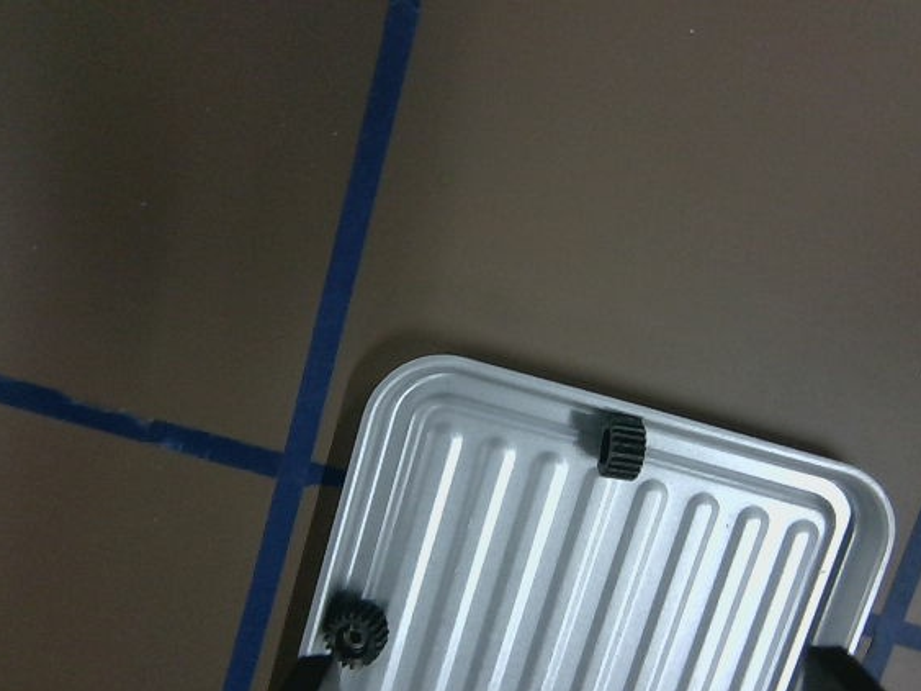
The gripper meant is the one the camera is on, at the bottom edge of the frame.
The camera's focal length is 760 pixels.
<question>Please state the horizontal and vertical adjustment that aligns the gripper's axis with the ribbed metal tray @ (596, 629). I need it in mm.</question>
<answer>21 millimeters right, 47 millimeters down</answer>
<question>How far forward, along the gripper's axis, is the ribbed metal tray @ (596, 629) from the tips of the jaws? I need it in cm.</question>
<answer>About 12.7 centimeters</answer>
